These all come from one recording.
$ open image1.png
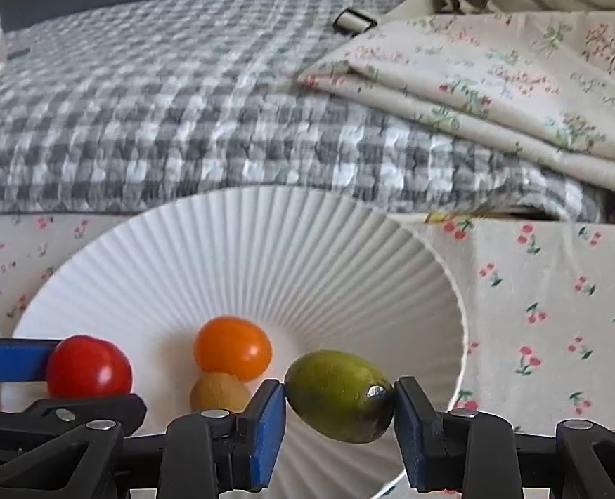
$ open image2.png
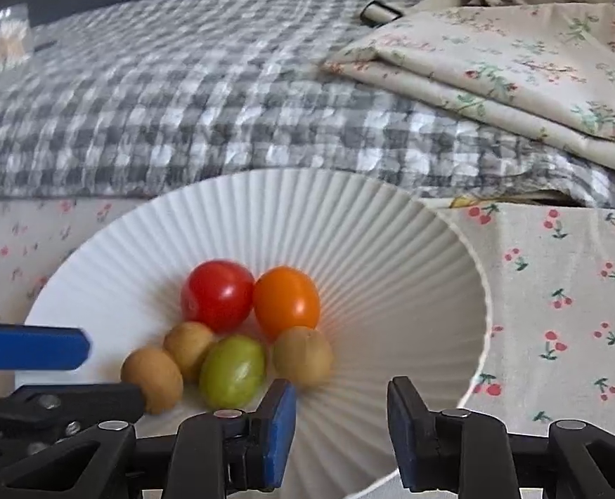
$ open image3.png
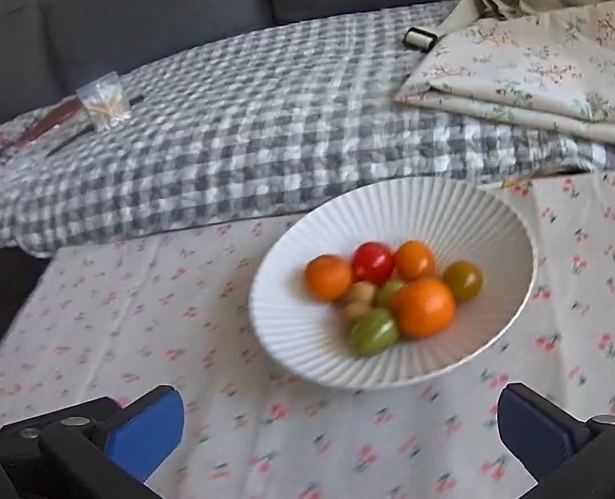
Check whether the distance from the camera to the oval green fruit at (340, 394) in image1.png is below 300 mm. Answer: yes
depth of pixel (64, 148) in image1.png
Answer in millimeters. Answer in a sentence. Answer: Seen from the camera, pixel (64, 148) in image1.png lies at a depth of 384 mm.
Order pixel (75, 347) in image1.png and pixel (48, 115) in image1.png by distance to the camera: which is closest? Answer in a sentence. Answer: Between pixel (48, 115) in image1.png and pixel (75, 347) in image1.png, the nearer to the camera turns out to be pixel (75, 347) in image1.png.
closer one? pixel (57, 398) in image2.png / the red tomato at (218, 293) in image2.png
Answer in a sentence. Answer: Out of pixel (57, 398) in image2.png and the red tomato at (218, 293) in image2.png, closest to the camera is pixel (57, 398) in image2.png.
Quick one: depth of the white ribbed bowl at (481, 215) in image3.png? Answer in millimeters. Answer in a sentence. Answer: Measured from the camera, the white ribbed bowl at (481, 215) in image3.png is 397 mm away.
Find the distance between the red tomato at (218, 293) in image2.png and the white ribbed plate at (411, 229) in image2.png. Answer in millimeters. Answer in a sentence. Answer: The direct distance between the red tomato at (218, 293) in image2.png and the white ribbed plate at (411, 229) in image2.png works out to 98 mm.
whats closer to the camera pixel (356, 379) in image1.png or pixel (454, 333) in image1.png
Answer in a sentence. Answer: Comparing how far pixel (356, 379) in image1.png and pixel (454, 333) in image1.png are from the camera, the nearer is pixel (356, 379) in image1.png.
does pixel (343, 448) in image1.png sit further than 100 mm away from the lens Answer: yes
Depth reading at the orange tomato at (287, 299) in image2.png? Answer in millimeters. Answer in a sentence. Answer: The distance between the camera and the orange tomato at (287, 299) in image2.png comes out to 236 mm.
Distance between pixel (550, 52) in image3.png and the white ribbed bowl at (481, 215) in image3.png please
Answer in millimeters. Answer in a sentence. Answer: Measured in 3D, the distance from pixel (550, 52) in image3.png to the white ribbed bowl at (481, 215) in image3.png is 274 mm.
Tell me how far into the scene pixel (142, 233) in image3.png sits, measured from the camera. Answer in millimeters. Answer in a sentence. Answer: The distance from the camera to pixel (142, 233) in image3.png is 599 mm.
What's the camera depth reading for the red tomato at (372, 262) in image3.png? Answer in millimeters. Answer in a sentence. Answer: Relative to the camera, the red tomato at (372, 262) in image3.png sits at a depth of 396 mm.
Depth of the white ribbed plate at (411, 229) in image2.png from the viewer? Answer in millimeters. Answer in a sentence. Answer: The white ribbed plate at (411, 229) in image2.png sits 253 mm from the camera.
